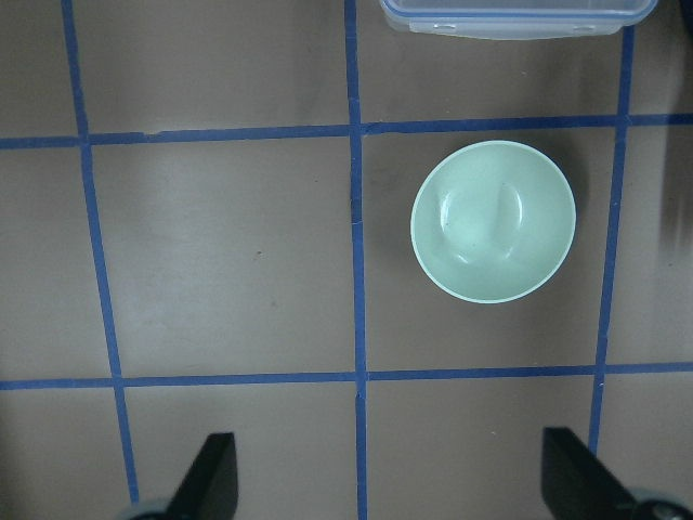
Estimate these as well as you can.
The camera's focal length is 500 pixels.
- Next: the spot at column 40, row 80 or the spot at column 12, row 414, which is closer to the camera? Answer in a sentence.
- I'd say the spot at column 40, row 80.
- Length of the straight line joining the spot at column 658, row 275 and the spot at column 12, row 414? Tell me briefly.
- Somewhere around 65.4 centimetres.
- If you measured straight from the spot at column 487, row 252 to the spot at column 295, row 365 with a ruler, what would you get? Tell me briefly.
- approx 21.6 centimetres
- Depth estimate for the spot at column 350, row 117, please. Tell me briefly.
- Estimated at 44.6 centimetres.
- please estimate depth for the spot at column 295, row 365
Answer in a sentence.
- It's 49.9 centimetres away.
